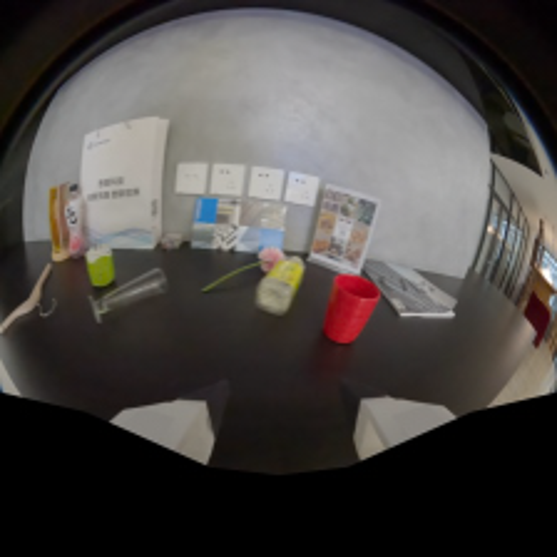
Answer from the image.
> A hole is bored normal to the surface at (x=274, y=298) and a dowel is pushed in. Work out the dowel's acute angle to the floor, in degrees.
13
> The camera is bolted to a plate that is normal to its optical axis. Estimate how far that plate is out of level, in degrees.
62
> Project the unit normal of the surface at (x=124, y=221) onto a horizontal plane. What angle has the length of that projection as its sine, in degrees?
88
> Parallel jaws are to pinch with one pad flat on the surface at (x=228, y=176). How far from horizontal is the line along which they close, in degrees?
2
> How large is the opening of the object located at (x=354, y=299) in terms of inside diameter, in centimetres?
6
